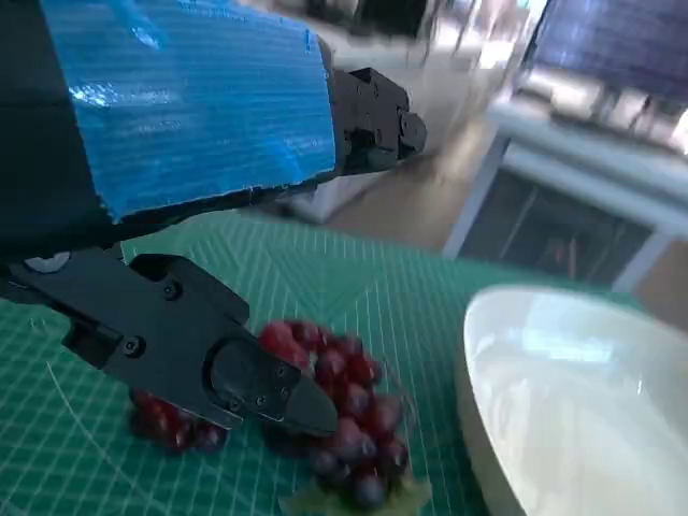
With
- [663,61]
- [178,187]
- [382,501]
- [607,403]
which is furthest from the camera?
[663,61]

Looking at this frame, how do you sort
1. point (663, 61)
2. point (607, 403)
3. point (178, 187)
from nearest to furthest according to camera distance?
point (178, 187), point (607, 403), point (663, 61)

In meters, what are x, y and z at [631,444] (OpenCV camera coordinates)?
(0.205, 0.130, 0.295)

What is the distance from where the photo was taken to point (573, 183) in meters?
1.100

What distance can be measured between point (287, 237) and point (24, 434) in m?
0.262

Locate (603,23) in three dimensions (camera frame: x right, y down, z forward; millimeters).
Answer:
(673, -613, 1075)

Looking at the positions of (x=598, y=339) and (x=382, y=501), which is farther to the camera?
(x=598, y=339)

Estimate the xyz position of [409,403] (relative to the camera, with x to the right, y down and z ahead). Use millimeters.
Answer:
(44, 95, 281)

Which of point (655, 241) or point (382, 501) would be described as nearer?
point (382, 501)

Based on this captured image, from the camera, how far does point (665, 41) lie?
1040mm

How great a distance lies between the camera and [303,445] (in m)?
0.201

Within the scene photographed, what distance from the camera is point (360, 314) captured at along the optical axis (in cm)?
34.8

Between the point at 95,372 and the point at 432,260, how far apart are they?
1.084ft

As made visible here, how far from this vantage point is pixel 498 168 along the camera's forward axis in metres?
1.195

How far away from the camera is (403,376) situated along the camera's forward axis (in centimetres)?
30.0

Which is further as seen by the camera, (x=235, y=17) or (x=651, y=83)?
(x=651, y=83)

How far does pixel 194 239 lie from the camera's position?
14.66 inches

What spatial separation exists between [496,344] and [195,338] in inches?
10.96

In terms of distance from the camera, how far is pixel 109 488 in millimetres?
191

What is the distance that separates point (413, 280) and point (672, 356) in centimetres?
21.5

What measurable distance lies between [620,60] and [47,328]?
135.9 centimetres

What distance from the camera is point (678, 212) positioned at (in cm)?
103.1

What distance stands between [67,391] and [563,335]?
346 mm
